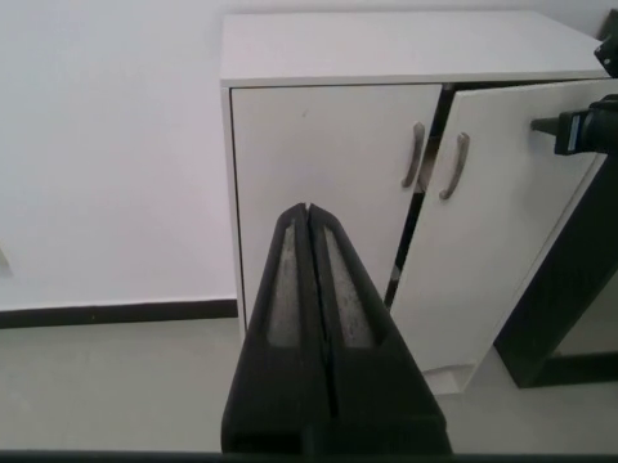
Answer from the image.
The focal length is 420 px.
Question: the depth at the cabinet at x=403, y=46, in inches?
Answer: Approximately 22.3 inches.

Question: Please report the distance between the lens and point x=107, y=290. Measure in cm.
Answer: Approximately 104.5 centimetres.

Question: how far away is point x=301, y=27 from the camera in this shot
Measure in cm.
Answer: Approximately 62.0 centimetres.

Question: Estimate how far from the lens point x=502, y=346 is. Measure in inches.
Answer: Approximately 43.7 inches.

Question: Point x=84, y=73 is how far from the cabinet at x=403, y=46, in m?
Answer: Approximately 0.530 metres.

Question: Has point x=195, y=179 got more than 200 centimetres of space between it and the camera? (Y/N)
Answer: N.

